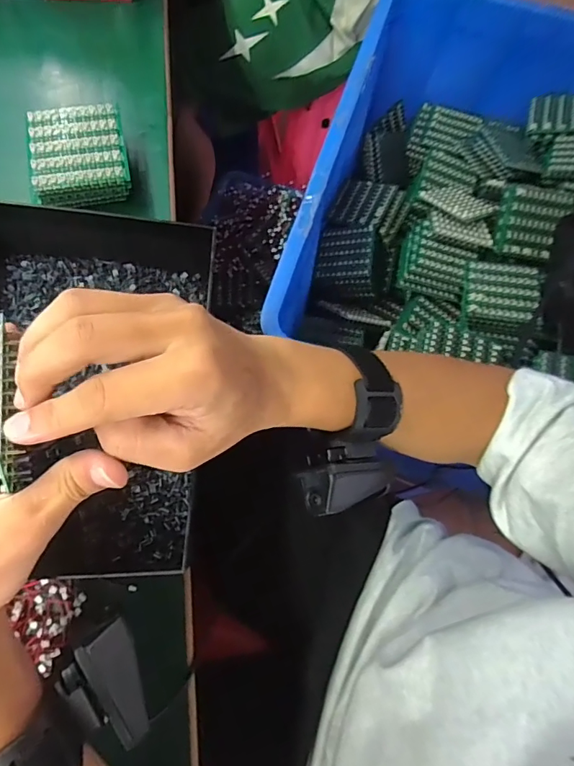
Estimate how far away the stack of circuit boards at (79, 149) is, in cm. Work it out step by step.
Opposite edges: (29, 154), (127, 154)
True span ≈ 8.8 cm
Apparent span = 127 - 29 = 98 px
Focal length ≈ 460 px
Depth = focal length * true span / apparent span = 460 * 8.8 / 98 = 41.3 cm
